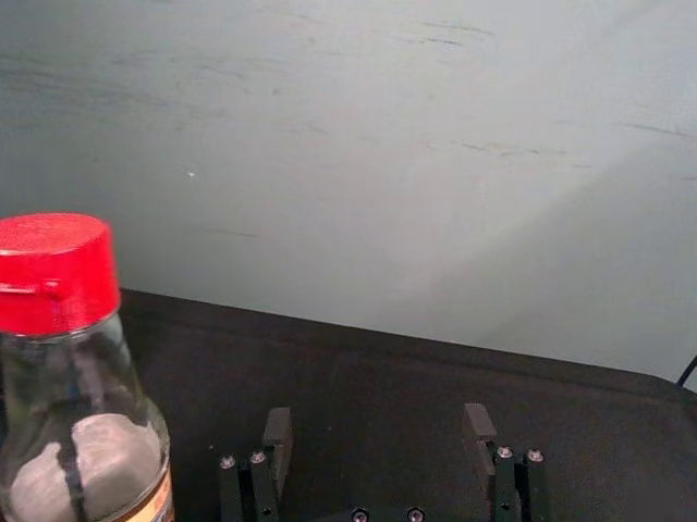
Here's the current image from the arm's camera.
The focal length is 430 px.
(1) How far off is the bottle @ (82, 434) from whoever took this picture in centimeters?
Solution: 11.9 centimeters
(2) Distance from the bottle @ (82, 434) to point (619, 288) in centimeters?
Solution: 72.9 centimeters
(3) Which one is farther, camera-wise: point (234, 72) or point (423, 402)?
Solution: point (234, 72)
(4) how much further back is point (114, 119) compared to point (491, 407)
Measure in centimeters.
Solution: 32.7 centimeters
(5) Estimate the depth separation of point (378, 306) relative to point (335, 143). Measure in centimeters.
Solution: 10.2 centimeters
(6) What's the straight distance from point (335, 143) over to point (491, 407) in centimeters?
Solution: 43.2 centimeters
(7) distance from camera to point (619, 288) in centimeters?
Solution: 65.6 centimeters
